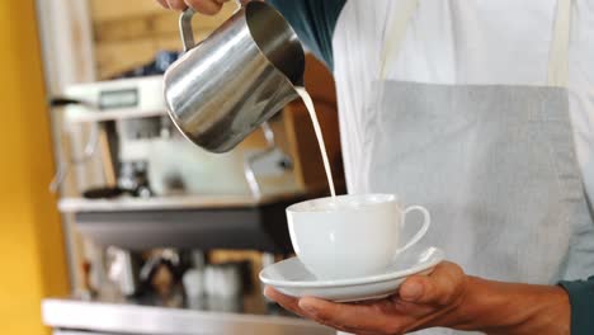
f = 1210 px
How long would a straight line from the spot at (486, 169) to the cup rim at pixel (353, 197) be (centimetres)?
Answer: About 20.4 centimetres, straight-line.
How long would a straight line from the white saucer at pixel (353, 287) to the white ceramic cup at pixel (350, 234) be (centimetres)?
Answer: About 7.6 centimetres, straight-line.
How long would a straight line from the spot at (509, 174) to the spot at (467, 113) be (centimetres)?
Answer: About 7.6 centimetres, straight-line.
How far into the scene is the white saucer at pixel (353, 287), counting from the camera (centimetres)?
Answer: The depth is 96.2 centimetres.
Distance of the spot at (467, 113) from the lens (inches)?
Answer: Roughly 49.2 inches from the viewpoint.
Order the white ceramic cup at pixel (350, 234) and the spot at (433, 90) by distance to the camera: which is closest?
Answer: The white ceramic cup at pixel (350, 234) is nearer the lens.
